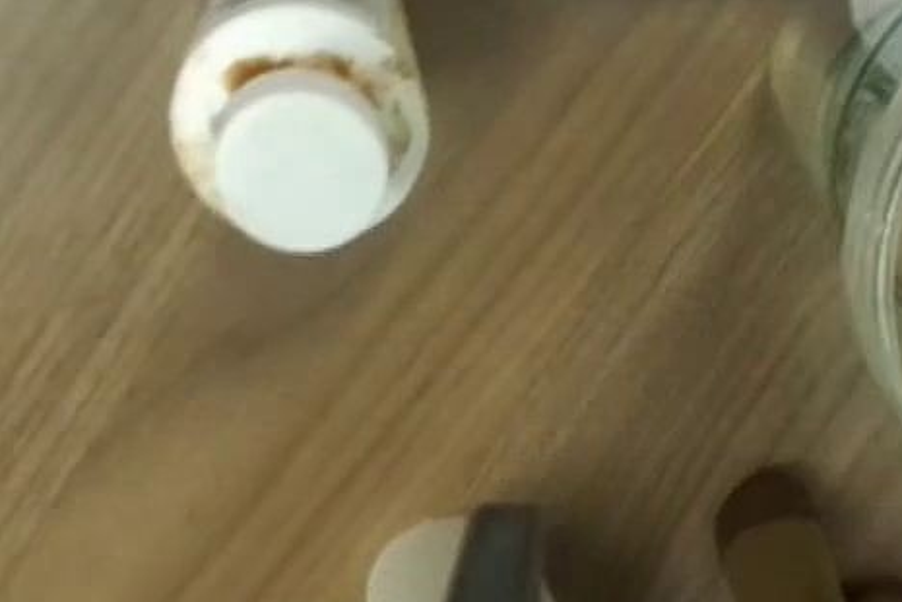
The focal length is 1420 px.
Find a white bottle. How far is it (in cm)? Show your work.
Location: (301, 94)
Edges: (172, 119), (413, 61)
Span in the image = √((413 − 172)² + (119 − 61)²) = 248 px
Physical span ≈ 4.0 cm
Depth = focal length × physical span / span in the image = 1420 × 4.0 / 248 = 22.9 cm
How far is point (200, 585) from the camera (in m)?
0.359
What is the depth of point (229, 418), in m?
0.339
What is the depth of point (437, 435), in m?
0.353
